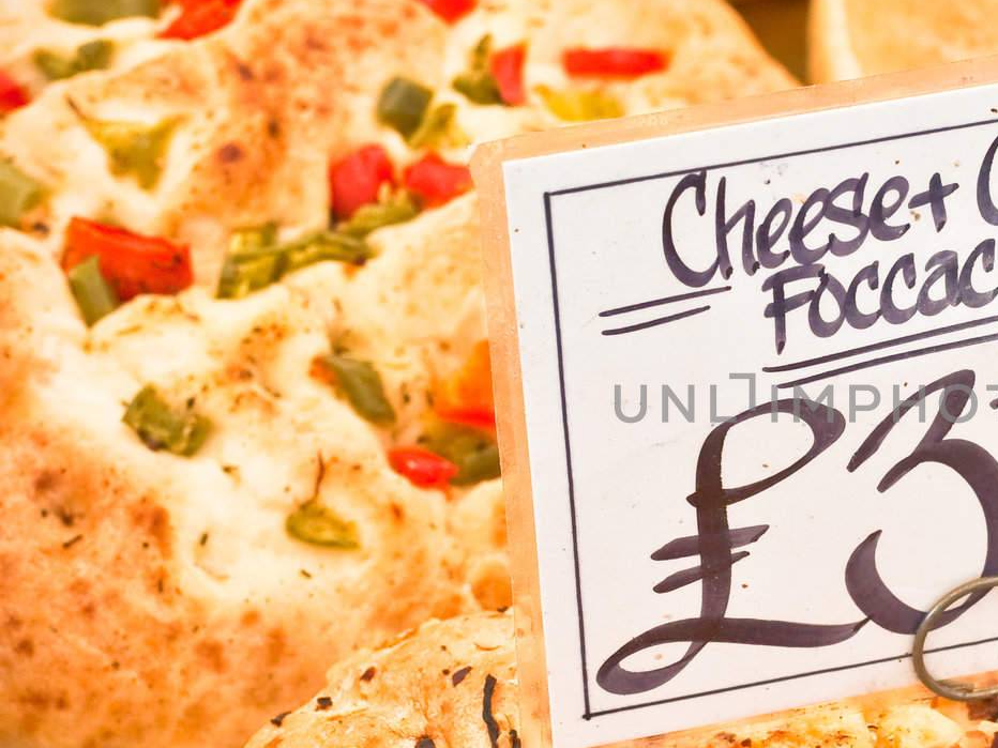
Q1. Distance of the white price card at (x=936, y=365) from camera < 14 inches? (Y/N)
A1. N

Q2. Distance of the green pepper piece at (x=103, y=0) from camera < 50 inches? (Y/N)
A2. Y

Q3. Distance of the point at (x=690, y=455) from camera < 40 inches? (Y/N)
A3. Y

Q4. Distance of the red pepper piece at (x=127, y=259) from camera < 9 inches? (Y/N)
A4. N

Q5. Distance of the point at (x=5, y=722) from camera < 40 inches? (Y/N)
A5. Y

Q6. Distance of the point at (x=367, y=676) from camera < 26 inches? (Y/N)
A6. Y

